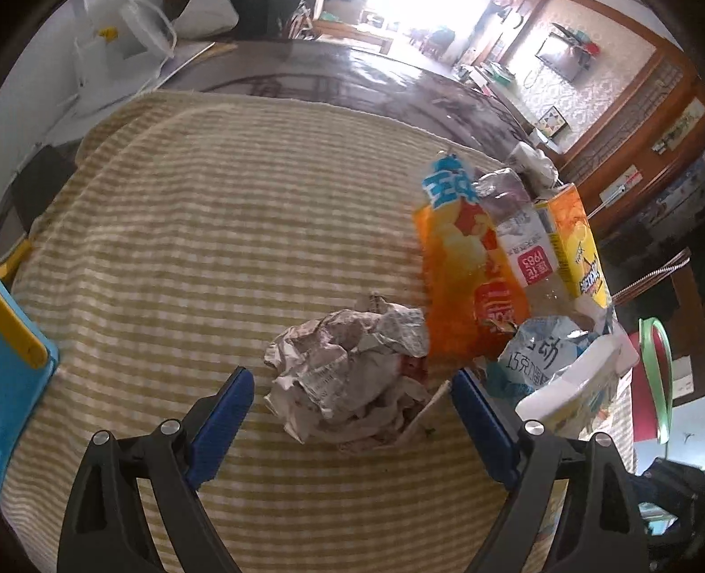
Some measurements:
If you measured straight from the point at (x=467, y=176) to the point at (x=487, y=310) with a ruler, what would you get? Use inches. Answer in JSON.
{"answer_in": 3.3}

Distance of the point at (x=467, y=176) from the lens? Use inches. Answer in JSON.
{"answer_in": 6.0}

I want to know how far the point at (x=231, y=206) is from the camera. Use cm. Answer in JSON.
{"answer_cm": 18.0}

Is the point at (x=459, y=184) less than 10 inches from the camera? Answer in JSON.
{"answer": true}

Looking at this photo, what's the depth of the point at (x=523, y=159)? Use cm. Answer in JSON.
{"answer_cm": 20.4}

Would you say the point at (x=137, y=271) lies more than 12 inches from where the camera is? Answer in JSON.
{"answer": false}

